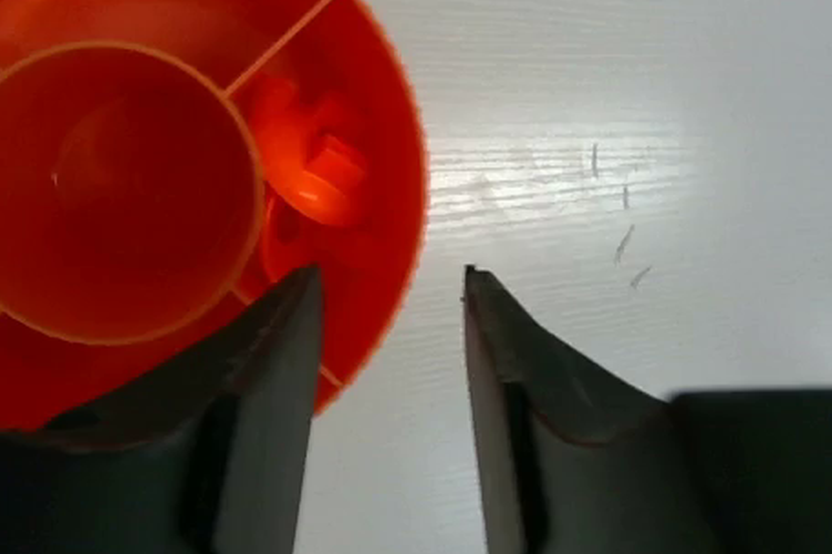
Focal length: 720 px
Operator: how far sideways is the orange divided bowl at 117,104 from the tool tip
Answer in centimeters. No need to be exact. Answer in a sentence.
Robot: My estimate is 9 cm left.
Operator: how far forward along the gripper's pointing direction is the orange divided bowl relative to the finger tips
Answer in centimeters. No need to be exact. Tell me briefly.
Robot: Still 9 cm.
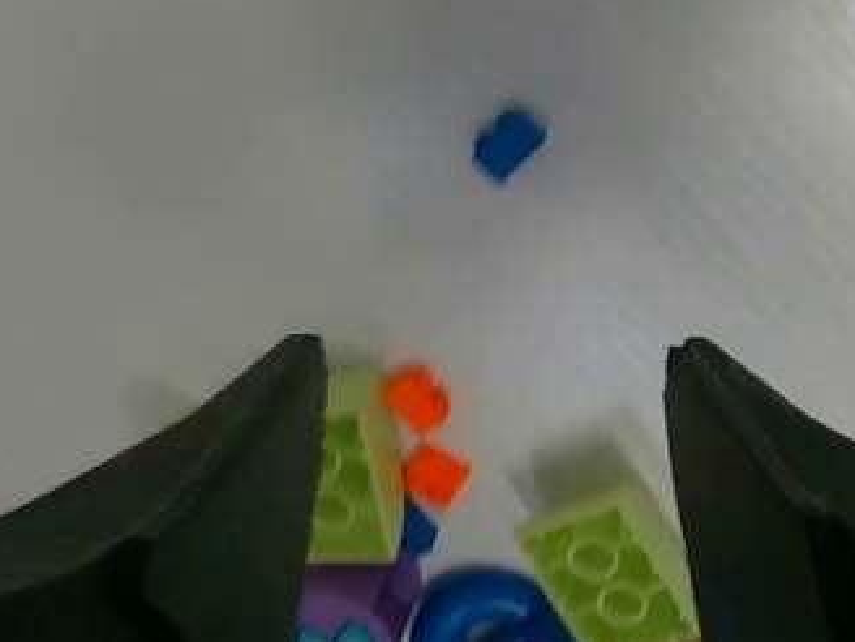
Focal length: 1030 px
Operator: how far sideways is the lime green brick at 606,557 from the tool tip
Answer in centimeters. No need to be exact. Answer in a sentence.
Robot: My estimate is 3 cm right.
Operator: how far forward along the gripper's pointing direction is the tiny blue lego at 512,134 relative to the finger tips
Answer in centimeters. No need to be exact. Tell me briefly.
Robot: Still 9 cm.
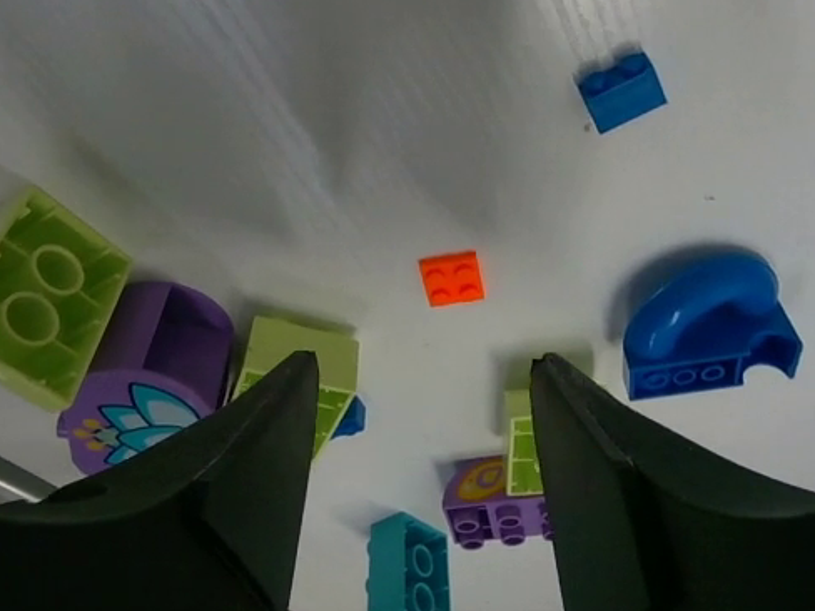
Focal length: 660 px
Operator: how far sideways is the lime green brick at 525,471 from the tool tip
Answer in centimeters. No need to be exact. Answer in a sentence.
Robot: My estimate is 3 cm right.
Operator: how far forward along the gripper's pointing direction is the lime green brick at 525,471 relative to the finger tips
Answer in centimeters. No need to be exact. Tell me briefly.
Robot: Still 1 cm.
